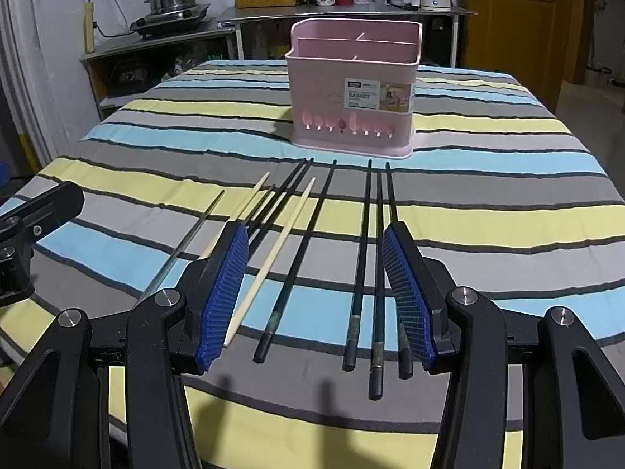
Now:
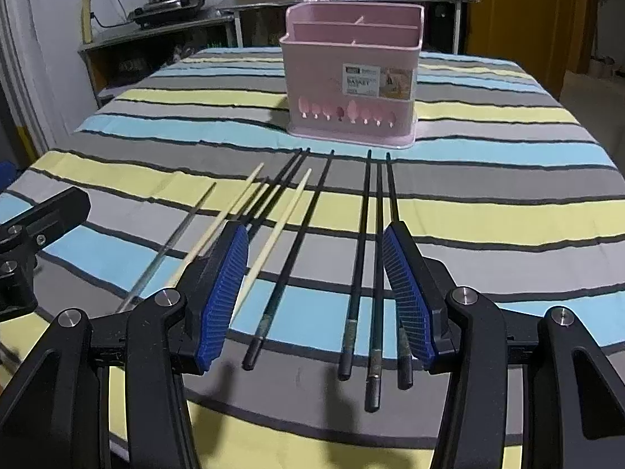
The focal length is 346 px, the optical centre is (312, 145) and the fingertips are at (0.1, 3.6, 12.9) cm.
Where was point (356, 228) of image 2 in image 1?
[358, 232]
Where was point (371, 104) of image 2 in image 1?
[372, 117]
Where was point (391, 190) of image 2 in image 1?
[391, 197]
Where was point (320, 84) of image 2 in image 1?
[323, 97]
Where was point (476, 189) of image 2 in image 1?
[471, 196]
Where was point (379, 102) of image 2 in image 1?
[379, 114]
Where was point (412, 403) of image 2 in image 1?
[412, 392]
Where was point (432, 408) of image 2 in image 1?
[431, 398]
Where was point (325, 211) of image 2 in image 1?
[328, 217]
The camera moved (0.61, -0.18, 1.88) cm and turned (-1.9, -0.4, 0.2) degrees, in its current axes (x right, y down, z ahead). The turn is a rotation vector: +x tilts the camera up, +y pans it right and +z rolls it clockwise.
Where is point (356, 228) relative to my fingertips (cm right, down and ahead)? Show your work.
Same point in image 1: (358, 232)
Lens distortion: small
With the camera's turn undone = (358, 232) rotated by (1.9, 0.4, -0.2) degrees = (360, 220)
Shift in y = 220 − 228 = -8 px, too small to triangulate
Depth ≈ 26.5 cm
Right of the camera ≈ 3.5 cm
Down from the camera ≈ 6.6 cm
From the fingertips = (right, down, depth) − fingertips = (3.5, 6.6, 26.5) − (0.1, 3.6, 12.9) = (3.4, 3.0, 13.6) cm
Would the fingertips close on that exact spot? no
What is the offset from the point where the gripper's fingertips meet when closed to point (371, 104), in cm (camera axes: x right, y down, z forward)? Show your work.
Same point in image 1: (372, 117)
Lens distortion: small
With the camera's turn undone = (372, 117) rotated by (1.9, 0.4, -0.2) degrees = (375, 105)
Shift in x = 375 − 371 = 4 px, too small to triangulate
Depth ≈ 35.0 cm
Right of the camera = (x − centre x) × depth ÷ focal length = (371 − 312) × 35.0 ÷ 346 = 6.0 cm
Down from the camera = (y − centre y) × depth ÷ focal length = (104 − 145) × 35.0 ÷ 346 = -4.1 cm
From the fingertips = (right, down, depth) − fingertips = (6.0, -4.1, 35.0) − (0.1, 3.6, 12.9) = (5.9, -7.7, 22.1) cm
Would the fingertips close on that exact spot? no
